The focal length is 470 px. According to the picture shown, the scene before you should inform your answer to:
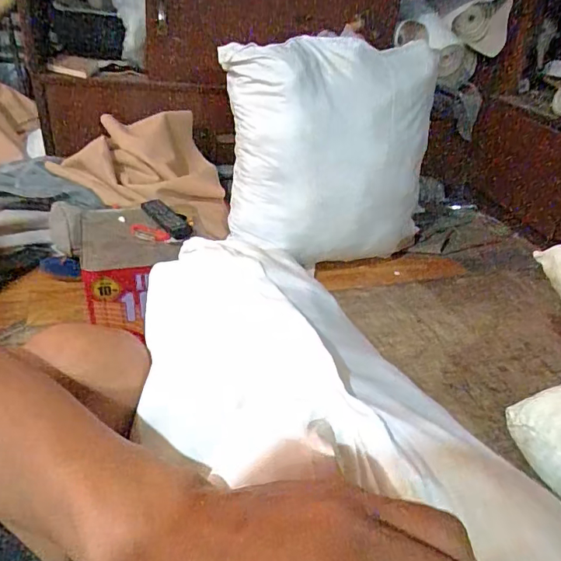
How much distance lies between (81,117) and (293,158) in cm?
86.5

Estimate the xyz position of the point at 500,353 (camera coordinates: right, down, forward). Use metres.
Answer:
(0.485, 0.162, 1.046)

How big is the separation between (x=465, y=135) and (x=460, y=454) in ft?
5.267

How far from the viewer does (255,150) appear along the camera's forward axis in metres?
1.099

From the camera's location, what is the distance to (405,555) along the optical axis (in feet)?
0.543

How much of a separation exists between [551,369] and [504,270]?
369 mm

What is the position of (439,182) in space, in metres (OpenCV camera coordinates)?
(0.567, -0.351, 1.689)

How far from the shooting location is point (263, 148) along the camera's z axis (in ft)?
3.541

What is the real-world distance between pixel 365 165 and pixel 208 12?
463 mm

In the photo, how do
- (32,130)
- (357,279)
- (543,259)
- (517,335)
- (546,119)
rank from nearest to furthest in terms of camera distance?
(543,259), (517,335), (357,279), (546,119), (32,130)

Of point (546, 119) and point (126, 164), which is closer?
point (126, 164)

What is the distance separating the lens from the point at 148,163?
125.9cm

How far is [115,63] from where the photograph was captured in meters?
1.359

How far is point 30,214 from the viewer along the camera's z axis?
121.7 centimetres

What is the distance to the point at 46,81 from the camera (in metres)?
1.492

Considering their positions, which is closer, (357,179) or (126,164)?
(357,179)

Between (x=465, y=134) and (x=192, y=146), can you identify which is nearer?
(x=192, y=146)

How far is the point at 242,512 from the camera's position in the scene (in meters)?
0.189

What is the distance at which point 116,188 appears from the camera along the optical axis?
1177 mm

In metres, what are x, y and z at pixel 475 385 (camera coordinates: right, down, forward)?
(0.407, 0.217, 0.984)

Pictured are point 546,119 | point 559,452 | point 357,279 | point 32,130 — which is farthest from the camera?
point 32,130

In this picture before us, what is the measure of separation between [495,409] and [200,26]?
3.347ft

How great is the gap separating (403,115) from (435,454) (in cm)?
102.5
